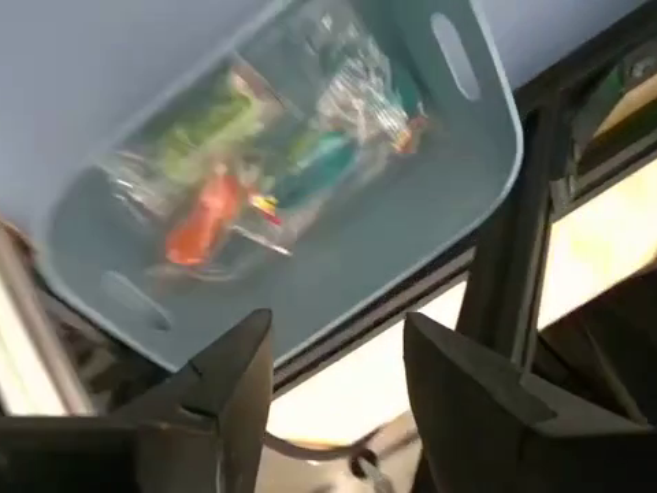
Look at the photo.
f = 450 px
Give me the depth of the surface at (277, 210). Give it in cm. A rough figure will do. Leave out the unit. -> 20
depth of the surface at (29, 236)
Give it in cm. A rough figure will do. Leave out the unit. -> 18
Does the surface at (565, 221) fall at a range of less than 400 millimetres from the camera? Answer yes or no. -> Yes.
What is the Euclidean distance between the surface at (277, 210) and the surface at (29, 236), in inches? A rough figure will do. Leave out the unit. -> 4
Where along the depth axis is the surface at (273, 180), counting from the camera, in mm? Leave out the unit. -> 191
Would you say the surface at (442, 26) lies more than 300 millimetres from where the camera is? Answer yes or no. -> No.
